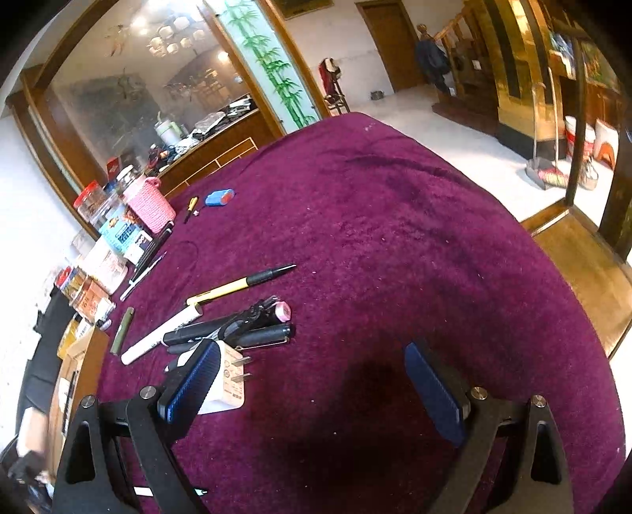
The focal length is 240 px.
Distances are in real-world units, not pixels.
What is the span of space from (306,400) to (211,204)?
0.41 metres

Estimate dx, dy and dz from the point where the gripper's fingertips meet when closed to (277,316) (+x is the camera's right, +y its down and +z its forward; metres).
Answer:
(-0.025, -0.006, 0.036)

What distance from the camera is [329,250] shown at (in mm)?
208

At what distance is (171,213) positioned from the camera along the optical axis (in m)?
0.51

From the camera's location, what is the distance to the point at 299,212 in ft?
0.90

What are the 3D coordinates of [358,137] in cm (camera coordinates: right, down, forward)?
(7.8, -22.5, 35.5)

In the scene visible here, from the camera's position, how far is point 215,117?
1.00m

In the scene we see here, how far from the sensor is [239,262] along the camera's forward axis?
25.7cm

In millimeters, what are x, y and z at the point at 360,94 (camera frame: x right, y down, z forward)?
(867, -3147, 3399)

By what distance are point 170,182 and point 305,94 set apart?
2.773 ft

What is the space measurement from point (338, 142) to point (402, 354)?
37.5cm

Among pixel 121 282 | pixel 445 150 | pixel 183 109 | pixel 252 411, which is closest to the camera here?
pixel 252 411

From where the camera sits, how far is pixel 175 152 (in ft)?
3.30

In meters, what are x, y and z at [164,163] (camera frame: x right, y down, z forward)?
(-0.791, -0.585, 1.035)

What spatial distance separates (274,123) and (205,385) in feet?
3.95

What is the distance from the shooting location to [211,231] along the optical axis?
35.2 centimetres

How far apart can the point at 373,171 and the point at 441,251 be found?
15.4 centimetres

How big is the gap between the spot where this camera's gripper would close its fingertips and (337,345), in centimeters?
2.3

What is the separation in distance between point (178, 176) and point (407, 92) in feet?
13.95

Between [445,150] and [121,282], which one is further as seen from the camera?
[445,150]

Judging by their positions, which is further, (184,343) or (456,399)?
(184,343)

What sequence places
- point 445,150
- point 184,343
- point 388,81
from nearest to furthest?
point 184,343, point 445,150, point 388,81

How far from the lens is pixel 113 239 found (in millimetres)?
439

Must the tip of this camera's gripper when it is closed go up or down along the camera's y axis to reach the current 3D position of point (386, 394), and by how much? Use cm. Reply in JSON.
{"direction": "down", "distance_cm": 2.8}

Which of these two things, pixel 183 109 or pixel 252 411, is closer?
pixel 252 411

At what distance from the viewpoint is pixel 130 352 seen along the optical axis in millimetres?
219

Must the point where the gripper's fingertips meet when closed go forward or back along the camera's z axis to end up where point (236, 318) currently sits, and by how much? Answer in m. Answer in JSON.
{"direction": "forward", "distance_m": 0.040}
